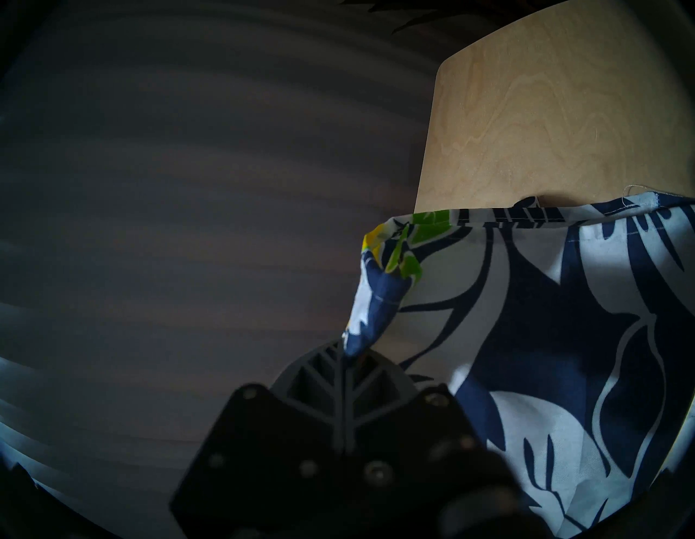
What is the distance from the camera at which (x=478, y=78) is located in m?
0.251

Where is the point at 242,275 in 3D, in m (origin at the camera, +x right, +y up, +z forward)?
(-0.310, -0.024, 0.795)

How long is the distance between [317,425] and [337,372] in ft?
0.088

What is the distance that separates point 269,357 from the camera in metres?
0.892

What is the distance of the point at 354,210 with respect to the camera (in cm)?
84.7

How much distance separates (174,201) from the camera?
2.227 feet

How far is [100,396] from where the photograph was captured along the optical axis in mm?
734

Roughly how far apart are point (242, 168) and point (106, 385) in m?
0.845

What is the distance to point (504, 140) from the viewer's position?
223 mm

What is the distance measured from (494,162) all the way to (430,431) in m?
0.252

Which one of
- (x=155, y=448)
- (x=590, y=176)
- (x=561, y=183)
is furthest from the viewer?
(x=155, y=448)

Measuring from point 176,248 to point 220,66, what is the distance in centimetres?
51.9

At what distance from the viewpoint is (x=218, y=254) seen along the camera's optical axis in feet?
2.480

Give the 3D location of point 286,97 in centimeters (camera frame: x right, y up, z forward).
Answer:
(-16.1, 48.2, 70.4)

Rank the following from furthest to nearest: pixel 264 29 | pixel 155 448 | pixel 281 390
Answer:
pixel 155 448, pixel 264 29, pixel 281 390

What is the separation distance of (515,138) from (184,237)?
0.783 meters

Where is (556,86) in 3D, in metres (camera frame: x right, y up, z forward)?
(0.170, 0.145, 0.169)

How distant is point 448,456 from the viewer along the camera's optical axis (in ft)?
0.173

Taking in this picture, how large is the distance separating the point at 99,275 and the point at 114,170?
0.302 m

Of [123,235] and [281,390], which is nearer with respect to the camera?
[281,390]

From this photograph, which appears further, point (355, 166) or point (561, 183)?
point (355, 166)

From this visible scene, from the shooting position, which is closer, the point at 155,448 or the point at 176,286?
the point at 176,286

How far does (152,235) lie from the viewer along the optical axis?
2.242 feet
